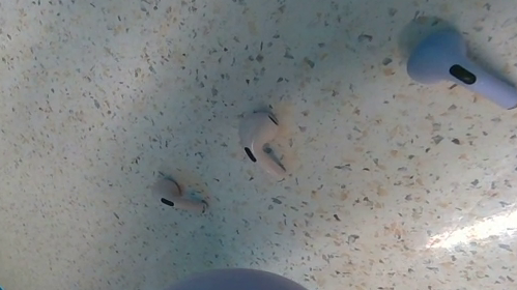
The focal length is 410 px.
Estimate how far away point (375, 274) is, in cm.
18.3
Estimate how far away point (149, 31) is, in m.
0.182
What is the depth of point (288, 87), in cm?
15.9
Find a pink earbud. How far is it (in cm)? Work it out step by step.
Pixel: (259, 127)
Edge pixels: (256, 113), (265, 170)
Size in the image = √((265 − 256)² + (170 − 113)²) = 58 px
Physical size ≈ 2.5 cm
Distance from the camera = focal length × physical size / size in the image = 410 × 2.5 / 58 = 17.7 cm
